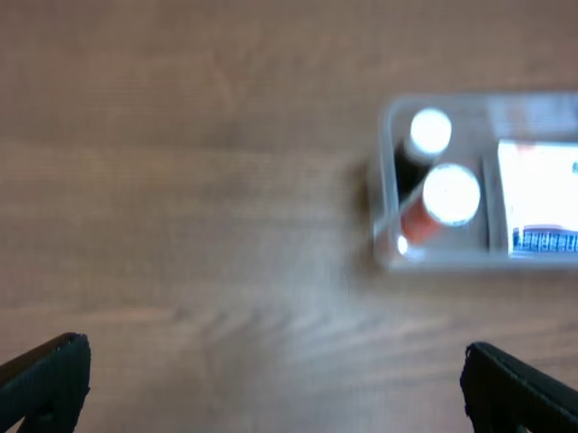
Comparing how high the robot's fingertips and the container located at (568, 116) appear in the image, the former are lower.
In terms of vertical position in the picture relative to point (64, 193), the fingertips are further down.
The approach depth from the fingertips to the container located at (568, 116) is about 26 centimeters.
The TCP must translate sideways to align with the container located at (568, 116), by 25 centimeters right.
